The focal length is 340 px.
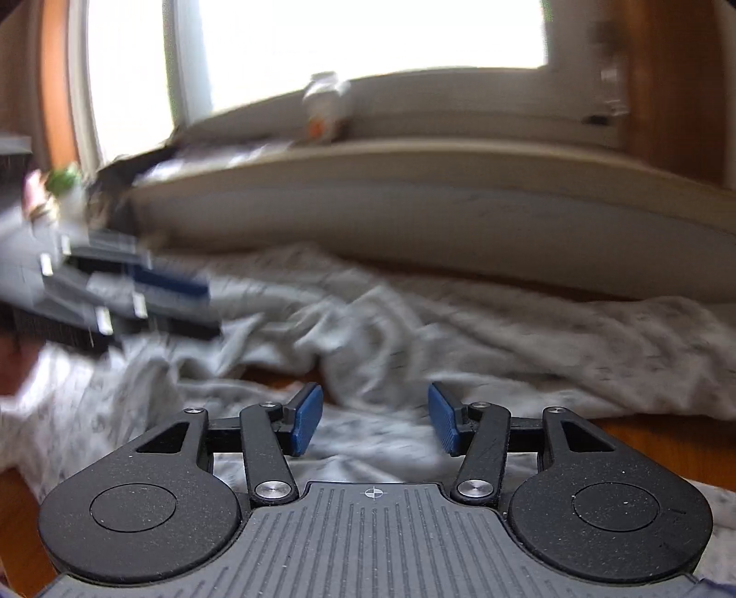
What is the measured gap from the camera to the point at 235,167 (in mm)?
323

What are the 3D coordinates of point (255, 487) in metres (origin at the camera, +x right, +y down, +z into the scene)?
(-0.024, 0.036, 0.059)

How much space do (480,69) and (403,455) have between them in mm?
363

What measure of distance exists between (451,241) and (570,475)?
27.4 centimetres

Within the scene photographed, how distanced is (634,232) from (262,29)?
55.0 centimetres

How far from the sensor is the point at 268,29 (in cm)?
37.2

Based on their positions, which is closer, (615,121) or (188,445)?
(188,445)

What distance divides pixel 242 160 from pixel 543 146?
0.29 metres

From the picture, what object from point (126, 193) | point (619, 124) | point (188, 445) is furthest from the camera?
point (126, 193)

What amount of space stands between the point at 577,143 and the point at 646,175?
11.2cm

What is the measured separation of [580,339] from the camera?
0.19 metres

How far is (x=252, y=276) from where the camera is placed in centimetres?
32.5

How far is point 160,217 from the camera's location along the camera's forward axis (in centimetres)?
47.1

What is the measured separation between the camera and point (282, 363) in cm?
21.9

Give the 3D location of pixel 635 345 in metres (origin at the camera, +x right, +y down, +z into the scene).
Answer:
(0.165, 0.024, 0.174)

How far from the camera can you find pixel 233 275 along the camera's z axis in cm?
33.3

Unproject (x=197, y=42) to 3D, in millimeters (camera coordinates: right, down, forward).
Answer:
(-324, -479, 417)

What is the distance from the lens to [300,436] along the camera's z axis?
0.295ft

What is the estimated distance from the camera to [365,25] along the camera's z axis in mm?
331

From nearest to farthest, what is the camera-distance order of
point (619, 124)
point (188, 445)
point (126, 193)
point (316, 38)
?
point (188, 445)
point (619, 124)
point (316, 38)
point (126, 193)

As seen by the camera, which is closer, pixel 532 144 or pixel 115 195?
pixel 532 144

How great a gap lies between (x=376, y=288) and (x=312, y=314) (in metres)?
0.06

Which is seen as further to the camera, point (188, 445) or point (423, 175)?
point (423, 175)
